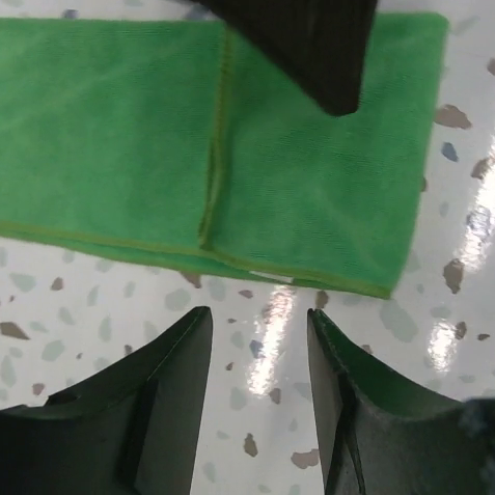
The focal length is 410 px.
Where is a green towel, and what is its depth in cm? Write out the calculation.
Location: (139, 142)
Edge pixels: (194, 23), (194, 271)
Apparent size = 271 - 23 = 248 px
Actual size ≈ 15.2 cm
Depth = focal length * actual size / apparent size = 410 * 15.2 / 248 = 25.1 cm
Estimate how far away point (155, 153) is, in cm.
25.5
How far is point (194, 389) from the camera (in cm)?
11.5
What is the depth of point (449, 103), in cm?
22.1
